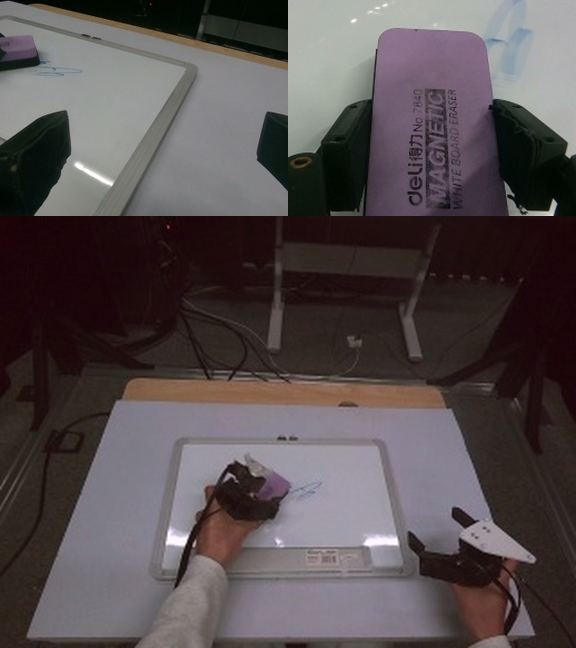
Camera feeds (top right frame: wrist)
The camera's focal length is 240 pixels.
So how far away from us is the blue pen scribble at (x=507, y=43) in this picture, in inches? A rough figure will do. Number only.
6
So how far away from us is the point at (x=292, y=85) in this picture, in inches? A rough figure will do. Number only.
5
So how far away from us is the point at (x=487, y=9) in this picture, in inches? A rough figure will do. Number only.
6
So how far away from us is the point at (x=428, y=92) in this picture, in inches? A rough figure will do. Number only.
4
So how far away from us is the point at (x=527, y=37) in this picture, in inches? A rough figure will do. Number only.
6
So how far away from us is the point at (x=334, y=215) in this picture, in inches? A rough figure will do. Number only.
4
